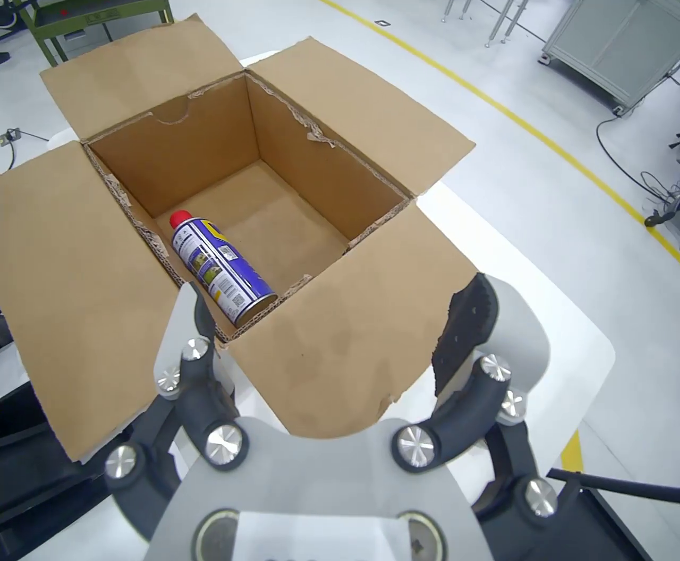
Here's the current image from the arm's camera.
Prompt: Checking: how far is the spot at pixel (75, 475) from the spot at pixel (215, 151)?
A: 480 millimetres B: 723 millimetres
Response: B

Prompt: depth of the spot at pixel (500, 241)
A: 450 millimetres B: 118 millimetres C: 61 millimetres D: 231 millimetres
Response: A

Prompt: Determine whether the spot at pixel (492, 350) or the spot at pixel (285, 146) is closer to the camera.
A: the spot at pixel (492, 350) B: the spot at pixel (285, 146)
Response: A

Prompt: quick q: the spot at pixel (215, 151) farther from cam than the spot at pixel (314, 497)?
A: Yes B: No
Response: A

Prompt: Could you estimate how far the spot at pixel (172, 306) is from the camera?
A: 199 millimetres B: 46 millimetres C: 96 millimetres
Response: A

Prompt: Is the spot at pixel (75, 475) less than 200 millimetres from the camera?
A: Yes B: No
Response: B

